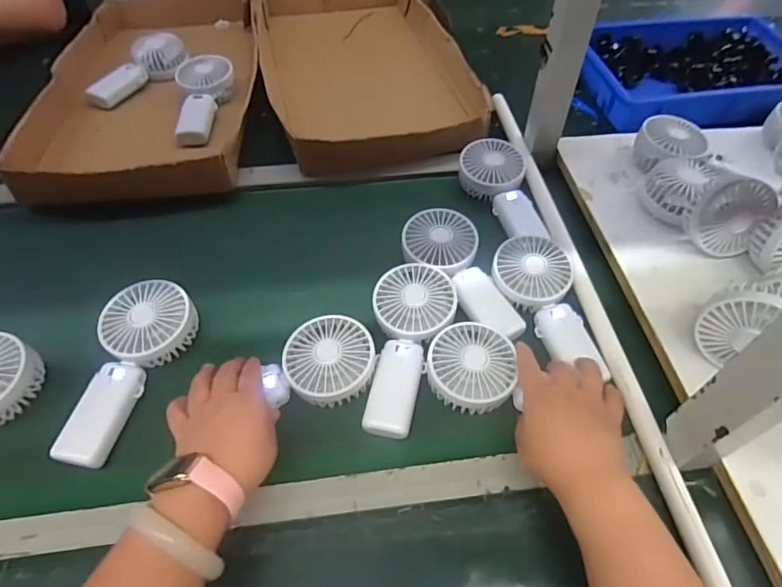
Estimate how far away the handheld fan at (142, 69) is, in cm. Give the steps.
Opposite edges: (85, 94), (184, 44)
Physical size ≈ 18.6 cm
Apparent size = √((184 - 85)² + (94 - 44)²) = 111 px
Focal length ≈ 480 px
Distance from the camera = focal length · physical size / apparent size = 480 · 18.6 / 111 = 80.4 cm
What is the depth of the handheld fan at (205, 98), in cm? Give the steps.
Opposite edges: (203, 55), (204, 146)
Physical size ≈ 14.2 cm
Apparent size = √((204 - 203)² + (146 - 55)²) = 91 px
Distance from the camera = focal length · physical size / apparent size = 480 · 14.2 / 91 = 74.9 cm
